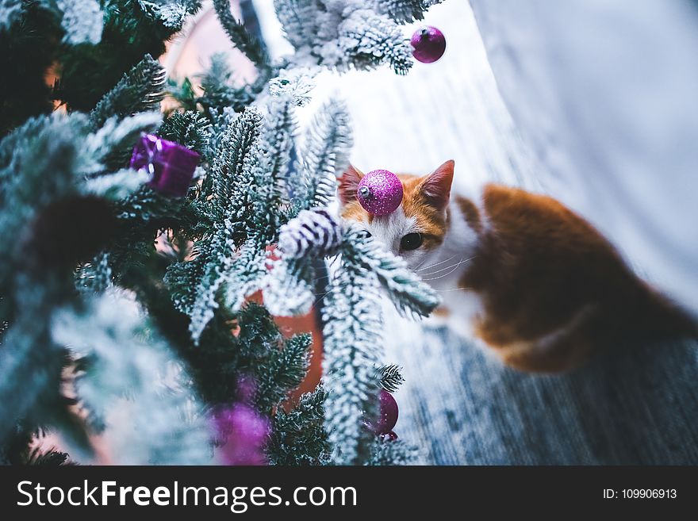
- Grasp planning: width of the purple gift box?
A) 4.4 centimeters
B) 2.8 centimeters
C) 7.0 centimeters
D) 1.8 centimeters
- A
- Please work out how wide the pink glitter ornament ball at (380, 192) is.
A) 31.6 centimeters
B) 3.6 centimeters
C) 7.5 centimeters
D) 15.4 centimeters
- B
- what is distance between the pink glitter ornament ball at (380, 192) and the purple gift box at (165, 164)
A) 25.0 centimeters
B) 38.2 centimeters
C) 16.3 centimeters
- C
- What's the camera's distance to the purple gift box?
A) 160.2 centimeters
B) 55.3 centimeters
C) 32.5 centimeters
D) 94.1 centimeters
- C
